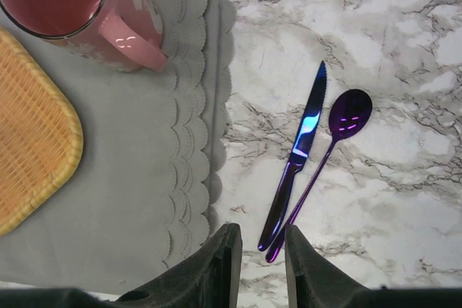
The horizontal direction the purple knife seen at <309, 122> must move in the image to reach the grey placemat seen at <120, 224> is left.
The sideways direction that takes the gripper toward the handle seen at <138, 50> is left.
Pushing the handle seen at <138, 50> to the grey placemat seen at <120, 224> moves it, in depth from the camera, farther
The vertical direction in the picture that takes the handle seen at <138, 50> to the purple knife seen at <309, 122> is down.
In image terms, the vertical direction the grey placemat seen at <120, 224> must move to reach the purple knife seen at <309, 122> is up.
